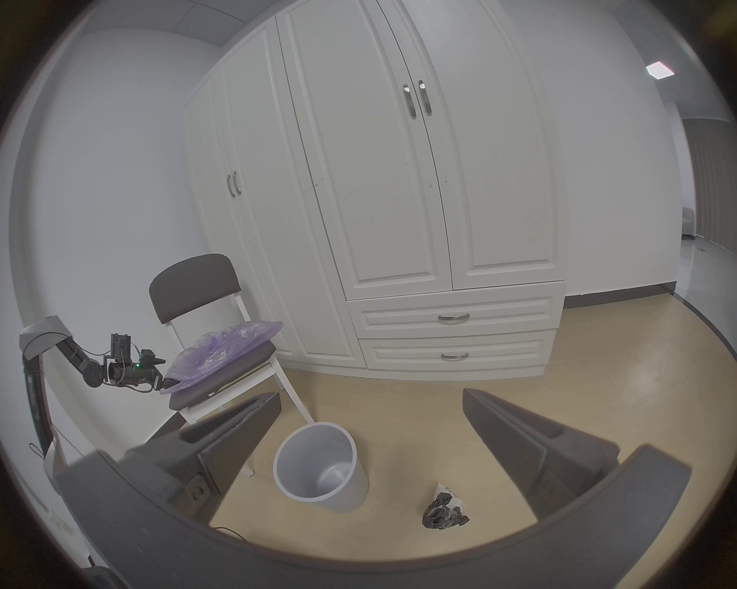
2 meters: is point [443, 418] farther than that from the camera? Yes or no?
No

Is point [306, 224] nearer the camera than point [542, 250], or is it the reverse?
That would be point [542, 250].

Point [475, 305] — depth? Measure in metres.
Around 0.622 meters.

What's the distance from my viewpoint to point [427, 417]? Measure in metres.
0.680 meters or so.

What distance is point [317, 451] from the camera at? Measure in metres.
Point [317, 451] sits about 0.522 meters away.

